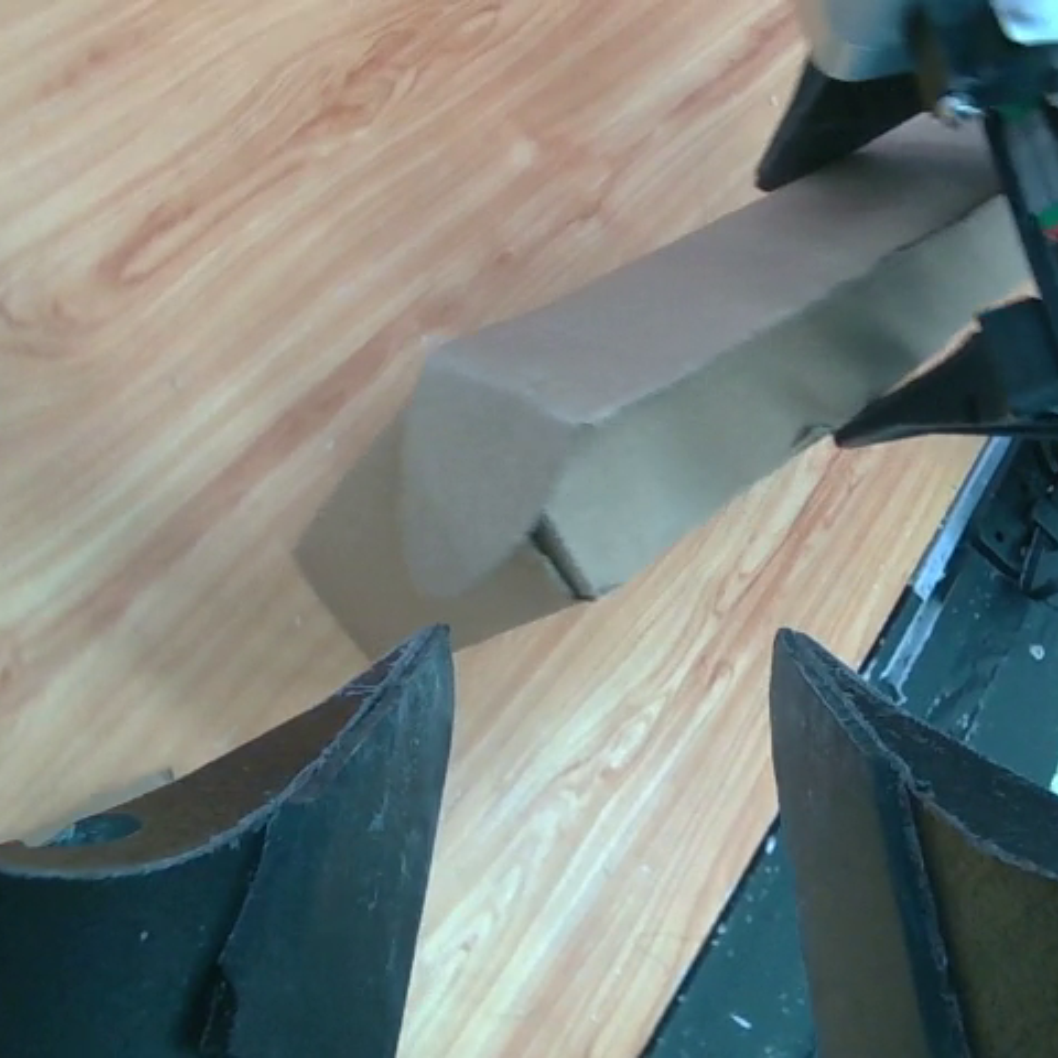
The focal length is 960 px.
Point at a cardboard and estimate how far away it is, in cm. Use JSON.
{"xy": [591, 424], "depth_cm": 19.3}
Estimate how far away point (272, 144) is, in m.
0.43
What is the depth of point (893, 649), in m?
0.48
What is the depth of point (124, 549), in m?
0.35
